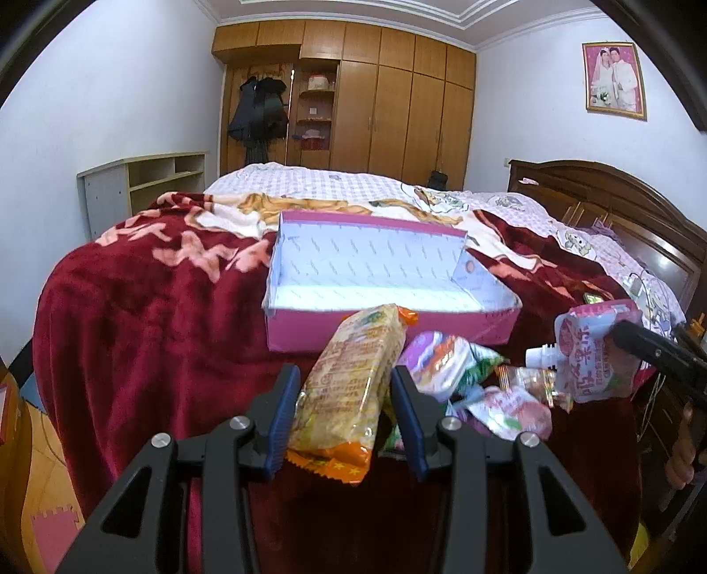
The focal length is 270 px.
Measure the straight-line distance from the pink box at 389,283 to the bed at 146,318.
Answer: 0.32 m
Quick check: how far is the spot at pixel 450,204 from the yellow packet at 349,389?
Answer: 1.08 m
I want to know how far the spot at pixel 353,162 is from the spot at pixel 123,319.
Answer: 2.90 m
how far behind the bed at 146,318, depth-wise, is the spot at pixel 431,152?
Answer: 2.39 m
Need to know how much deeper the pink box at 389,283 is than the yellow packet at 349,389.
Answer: 0.28 m
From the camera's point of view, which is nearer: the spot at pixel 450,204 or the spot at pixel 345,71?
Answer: The spot at pixel 450,204
